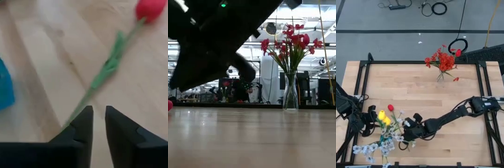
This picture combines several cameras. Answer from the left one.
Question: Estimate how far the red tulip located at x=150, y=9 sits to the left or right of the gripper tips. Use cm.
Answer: 6.8 centimetres to the right, roughly.

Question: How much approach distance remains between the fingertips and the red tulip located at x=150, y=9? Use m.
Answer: 0.106 metres ahead.

